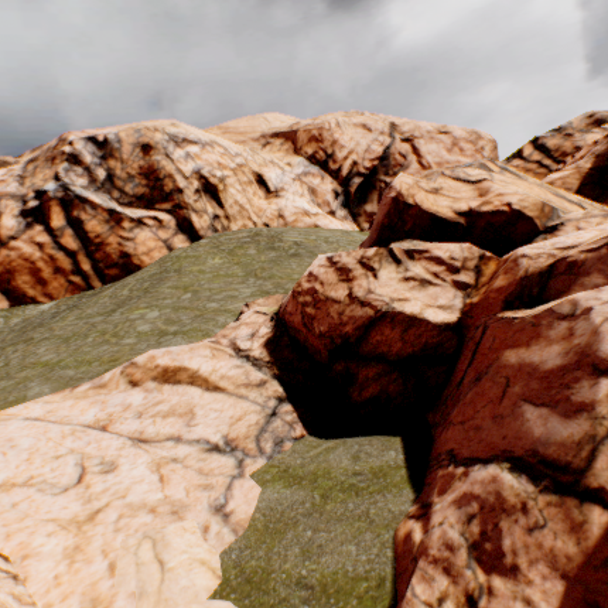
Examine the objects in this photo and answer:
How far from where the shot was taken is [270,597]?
680 centimetres

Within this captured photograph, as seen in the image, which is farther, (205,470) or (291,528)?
(205,470)

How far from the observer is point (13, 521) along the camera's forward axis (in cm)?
779

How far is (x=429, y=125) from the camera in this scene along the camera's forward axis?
61.7m

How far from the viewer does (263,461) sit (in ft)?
35.7

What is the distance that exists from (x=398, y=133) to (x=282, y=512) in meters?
58.6

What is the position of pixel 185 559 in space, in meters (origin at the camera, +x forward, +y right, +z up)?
(7.69, -2.08, -4.46)

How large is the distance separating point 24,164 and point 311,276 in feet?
127

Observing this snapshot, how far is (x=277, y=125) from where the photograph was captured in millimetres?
60984

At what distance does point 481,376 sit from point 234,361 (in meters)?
7.53

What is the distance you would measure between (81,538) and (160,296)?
18440 mm

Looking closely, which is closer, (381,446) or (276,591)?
(276,591)

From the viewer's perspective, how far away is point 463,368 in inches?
390

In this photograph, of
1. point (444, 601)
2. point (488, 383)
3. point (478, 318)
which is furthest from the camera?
point (478, 318)

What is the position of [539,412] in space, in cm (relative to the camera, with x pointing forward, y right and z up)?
(635, 320, -148)

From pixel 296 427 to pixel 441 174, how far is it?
35.7 feet

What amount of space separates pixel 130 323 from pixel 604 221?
62.8 ft

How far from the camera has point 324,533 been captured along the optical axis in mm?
7910

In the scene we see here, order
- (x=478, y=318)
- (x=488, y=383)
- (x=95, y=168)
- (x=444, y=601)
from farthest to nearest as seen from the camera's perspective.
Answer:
(x=95, y=168), (x=478, y=318), (x=488, y=383), (x=444, y=601)

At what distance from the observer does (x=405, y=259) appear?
13.2 m

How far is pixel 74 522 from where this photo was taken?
322 inches

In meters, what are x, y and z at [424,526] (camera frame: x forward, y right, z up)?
(6.66, 1.75, -3.26)

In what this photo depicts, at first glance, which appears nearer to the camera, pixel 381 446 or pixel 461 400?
pixel 461 400
